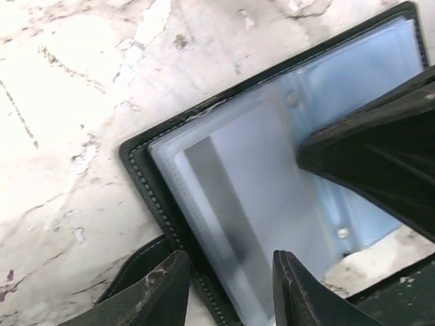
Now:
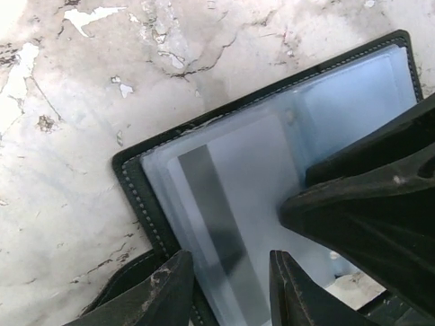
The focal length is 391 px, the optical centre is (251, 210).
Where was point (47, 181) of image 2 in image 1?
[174, 96]
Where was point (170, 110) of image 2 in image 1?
[282, 48]
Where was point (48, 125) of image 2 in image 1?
[183, 44]
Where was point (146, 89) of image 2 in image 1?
[265, 25]
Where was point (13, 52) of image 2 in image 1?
out of view
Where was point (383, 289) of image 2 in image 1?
[434, 250]
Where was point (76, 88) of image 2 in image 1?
[210, 14]
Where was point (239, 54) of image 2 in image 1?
[345, 6]
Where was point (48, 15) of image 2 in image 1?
out of view
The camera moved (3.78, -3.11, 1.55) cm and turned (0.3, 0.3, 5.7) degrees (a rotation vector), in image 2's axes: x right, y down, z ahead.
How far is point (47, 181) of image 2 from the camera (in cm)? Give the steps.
Same point in image 1: (174, 96)
Lens distortion: small
Corrected for the turn = (174, 96) rotated by (-0.3, -0.3, -5.7) degrees = (161, 106)
Disparity in x = 161 - 47 = 114 px
Pixels from centre = 161 - 251 = -90 px
Depth = (focal length · move right - pixels from centre · move ahead) / disparity = (391 · 3.78 - (-90) · 1.55) / 114 = (1477.98 - (-139.5)) / 114 = 1617.48 / 114 = 14.2 cm
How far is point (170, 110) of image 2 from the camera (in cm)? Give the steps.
Same point in image 1: (282, 48)
Lens distortion: small
Corrected for the turn = (282, 48) rotated by (-0.3, -0.3, -5.7) degrees = (264, 48)
Disparity in x = 264 - 170 = 94 px
Pixels from centre = 264 - 251 = 13 px
Depth = (focal length · move right - pixels from centre · move ahead) / disparity = (391 · 3.78 - 13 · 1.55) / 94 = (1477.98 - 20.15) / 94 = 1457.83 / 94 = 15.5 cm
